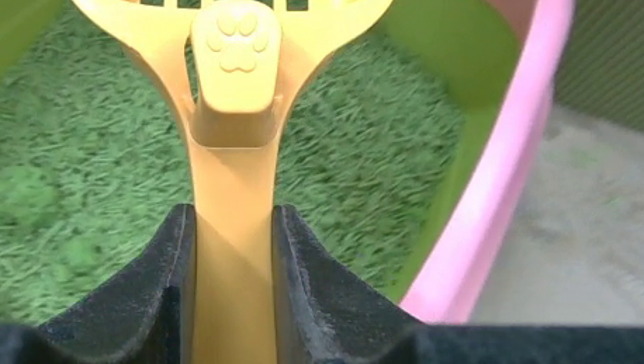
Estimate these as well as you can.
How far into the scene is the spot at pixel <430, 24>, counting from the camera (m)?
0.368m from the camera.
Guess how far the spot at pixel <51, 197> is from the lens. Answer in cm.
The depth is 28.9cm.
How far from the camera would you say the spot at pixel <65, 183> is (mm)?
The depth is 304mm.
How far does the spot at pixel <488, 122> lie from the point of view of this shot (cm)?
I'd say 33.8cm.
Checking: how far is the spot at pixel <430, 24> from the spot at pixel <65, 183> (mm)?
About 227mm apart.
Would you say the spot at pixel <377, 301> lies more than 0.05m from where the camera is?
Yes.
